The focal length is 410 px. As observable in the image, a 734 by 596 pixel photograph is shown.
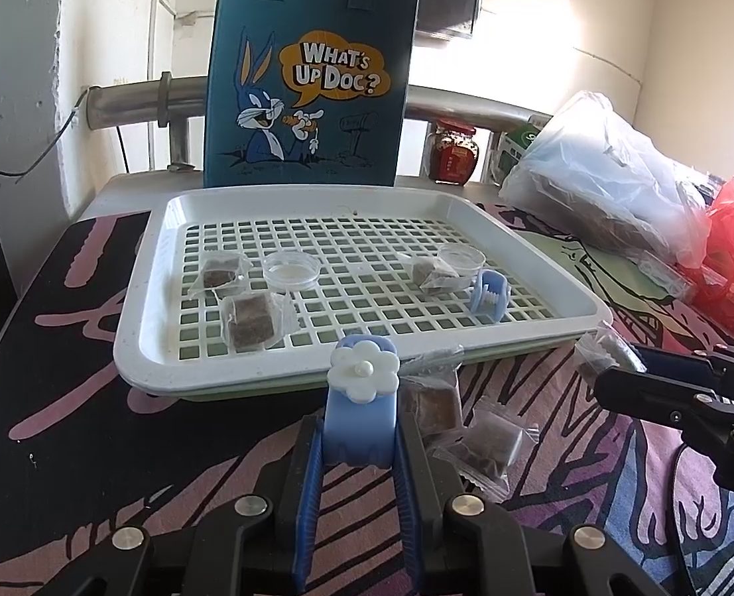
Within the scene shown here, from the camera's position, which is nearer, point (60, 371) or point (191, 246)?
point (60, 371)

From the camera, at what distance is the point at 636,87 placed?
6.268ft

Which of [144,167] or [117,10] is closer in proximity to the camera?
[117,10]

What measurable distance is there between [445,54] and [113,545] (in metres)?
1.91

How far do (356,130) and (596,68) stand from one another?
7.042 feet

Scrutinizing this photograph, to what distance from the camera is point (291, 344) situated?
22.2 cm

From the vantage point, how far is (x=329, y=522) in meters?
0.15

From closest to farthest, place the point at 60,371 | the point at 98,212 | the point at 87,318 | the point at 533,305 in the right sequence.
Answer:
the point at 60,371 → the point at 87,318 → the point at 533,305 → the point at 98,212

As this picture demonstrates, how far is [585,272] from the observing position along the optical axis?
1.297ft

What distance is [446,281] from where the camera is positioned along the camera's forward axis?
0.909 ft

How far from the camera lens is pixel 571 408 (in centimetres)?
22.3

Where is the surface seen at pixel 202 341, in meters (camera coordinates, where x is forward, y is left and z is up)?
(0.212, 0.091, -0.024)

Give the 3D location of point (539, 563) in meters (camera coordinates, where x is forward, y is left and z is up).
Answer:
(0.061, -0.034, -0.050)

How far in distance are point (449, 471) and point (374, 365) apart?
0.134ft

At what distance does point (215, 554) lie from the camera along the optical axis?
0.06 m

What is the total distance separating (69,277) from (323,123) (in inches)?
13.95

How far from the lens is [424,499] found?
78 millimetres

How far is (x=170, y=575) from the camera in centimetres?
5.6

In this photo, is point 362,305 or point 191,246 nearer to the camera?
point 362,305

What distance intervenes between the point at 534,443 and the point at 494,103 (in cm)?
64.0

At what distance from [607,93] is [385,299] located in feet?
8.12

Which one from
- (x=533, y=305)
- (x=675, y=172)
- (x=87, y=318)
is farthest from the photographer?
(x=675, y=172)

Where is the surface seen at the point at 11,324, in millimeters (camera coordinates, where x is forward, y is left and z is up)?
(202, 246, -14)
